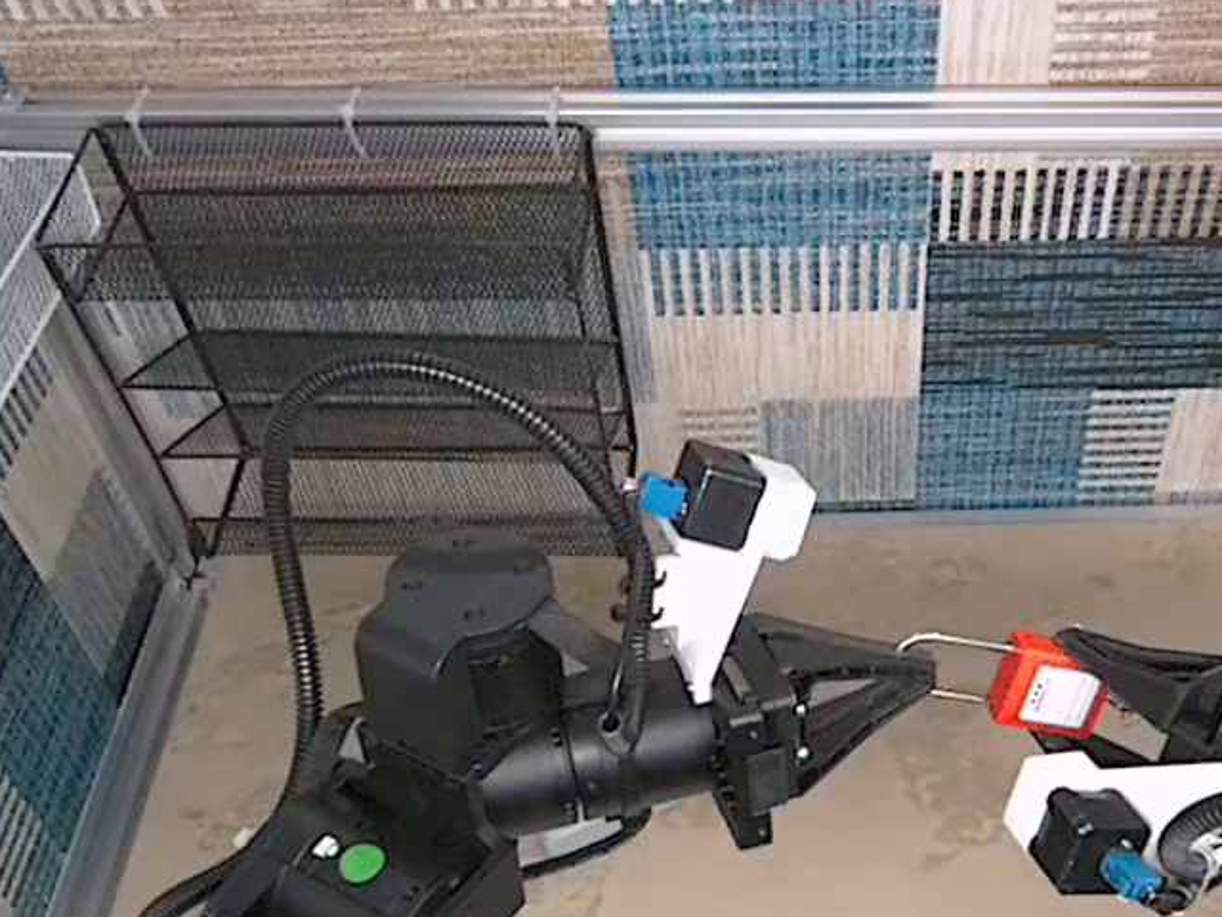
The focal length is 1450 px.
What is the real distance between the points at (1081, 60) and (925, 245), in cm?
17.6
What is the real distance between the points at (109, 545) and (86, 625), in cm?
7.7
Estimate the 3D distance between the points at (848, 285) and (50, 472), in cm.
61.6
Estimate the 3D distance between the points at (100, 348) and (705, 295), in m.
0.47
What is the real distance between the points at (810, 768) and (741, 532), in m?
0.11
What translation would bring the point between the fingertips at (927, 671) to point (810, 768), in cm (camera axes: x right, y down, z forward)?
-4.9, 4.0, -2.2
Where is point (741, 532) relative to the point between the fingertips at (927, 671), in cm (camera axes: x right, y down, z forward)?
-7.4, -5.3, -7.3
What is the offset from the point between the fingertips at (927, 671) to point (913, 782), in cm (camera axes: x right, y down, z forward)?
2.3, 8.5, 45.4
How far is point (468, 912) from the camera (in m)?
0.50
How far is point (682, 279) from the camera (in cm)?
110.5
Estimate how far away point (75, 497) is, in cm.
111.6
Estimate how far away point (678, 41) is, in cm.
95.5
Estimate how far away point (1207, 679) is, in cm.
57.0
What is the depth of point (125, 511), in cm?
119.5
